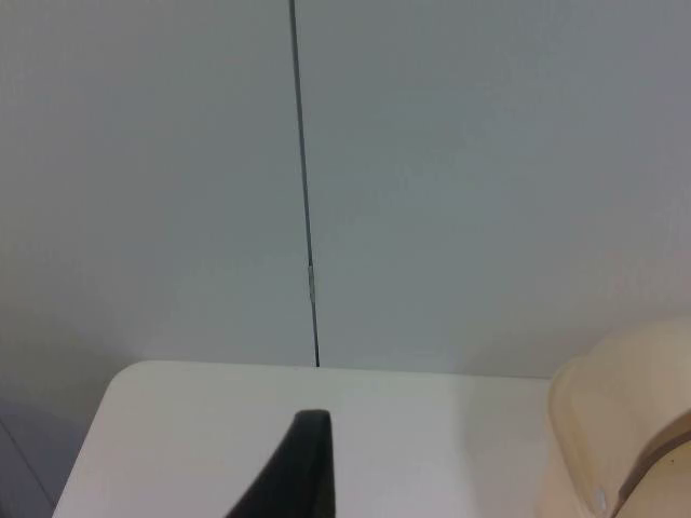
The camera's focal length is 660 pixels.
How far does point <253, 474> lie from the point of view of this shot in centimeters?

61.9

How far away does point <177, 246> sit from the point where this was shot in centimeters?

62.1

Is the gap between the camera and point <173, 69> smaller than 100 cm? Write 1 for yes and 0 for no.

1

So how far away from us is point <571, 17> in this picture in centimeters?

45.9

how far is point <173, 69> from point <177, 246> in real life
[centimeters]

17.7

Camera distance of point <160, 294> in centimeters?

66.4

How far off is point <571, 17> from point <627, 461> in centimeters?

29.8

